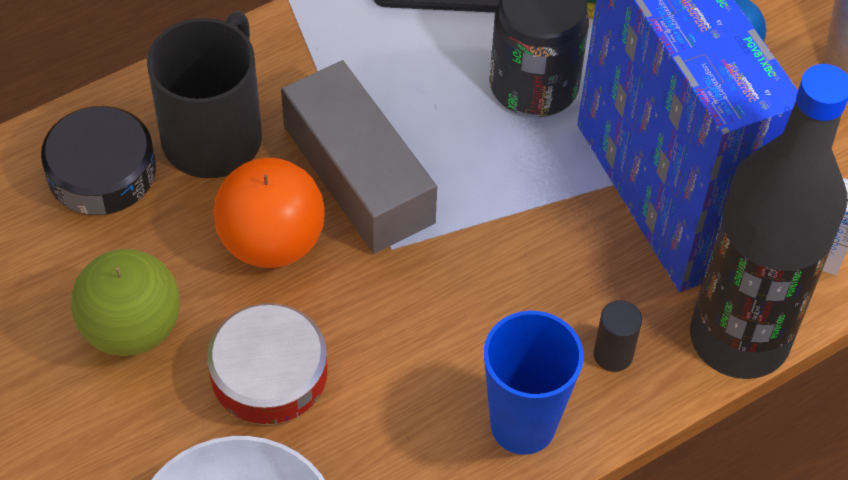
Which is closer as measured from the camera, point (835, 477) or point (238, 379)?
point (238, 379)

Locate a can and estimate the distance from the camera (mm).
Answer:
(98,160), 1334 mm

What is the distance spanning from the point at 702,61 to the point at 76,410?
19.93 inches

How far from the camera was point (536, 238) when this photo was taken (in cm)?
134.5

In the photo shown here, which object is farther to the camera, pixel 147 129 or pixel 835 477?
pixel 835 477

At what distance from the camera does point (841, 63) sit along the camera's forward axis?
1396 millimetres

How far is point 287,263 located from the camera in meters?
1.300

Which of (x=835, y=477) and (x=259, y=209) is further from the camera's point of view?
(x=835, y=477)

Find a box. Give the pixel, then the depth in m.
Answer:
(679, 115), 1.206 m

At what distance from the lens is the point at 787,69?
56.71 inches

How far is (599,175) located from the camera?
137.7 centimetres

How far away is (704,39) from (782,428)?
87.2 cm

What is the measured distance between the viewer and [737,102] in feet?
3.820

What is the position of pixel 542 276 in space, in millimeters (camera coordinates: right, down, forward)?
(90, 28, 1327)

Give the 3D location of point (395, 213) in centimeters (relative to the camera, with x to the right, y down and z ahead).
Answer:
(-2.1, -2.0, 130.3)

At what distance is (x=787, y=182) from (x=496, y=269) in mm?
291

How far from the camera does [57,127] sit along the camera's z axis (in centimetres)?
135.1

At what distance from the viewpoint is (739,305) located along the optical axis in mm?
1205

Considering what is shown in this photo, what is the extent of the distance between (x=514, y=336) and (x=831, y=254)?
27.2 cm
